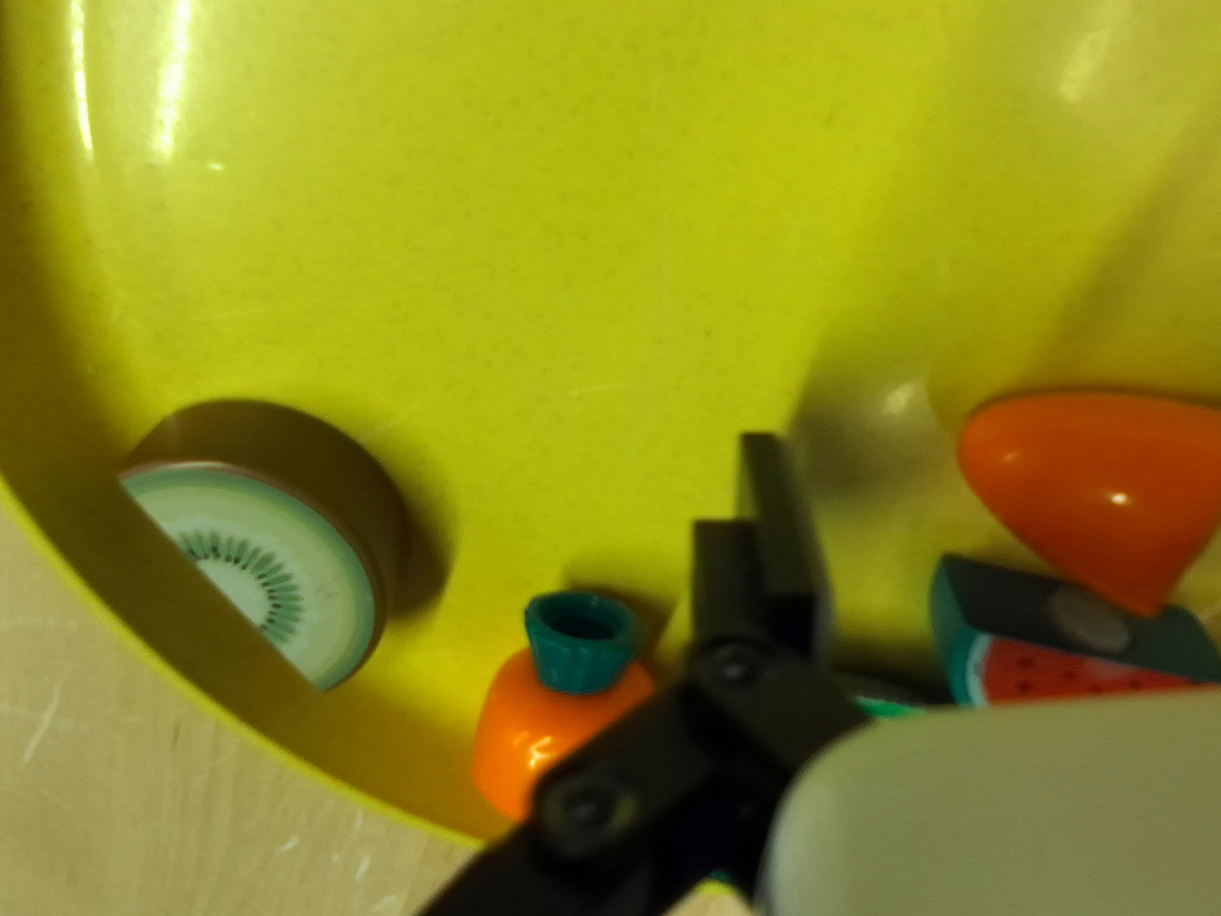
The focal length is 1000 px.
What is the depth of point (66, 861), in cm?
23.8
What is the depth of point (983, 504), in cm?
16.9
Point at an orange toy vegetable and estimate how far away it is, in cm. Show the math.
Pixel: (1104, 472)
Endpoints: (981, 410), (1216, 528)
Size in the image = √((1216 − 981)² + (528 − 410)²) = 263 px
True size ≈ 4.0 cm
Distance from the camera = focal length × true size / size in the image = 1000 × 4.0 / 263 = 15.2 cm
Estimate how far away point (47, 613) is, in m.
0.197
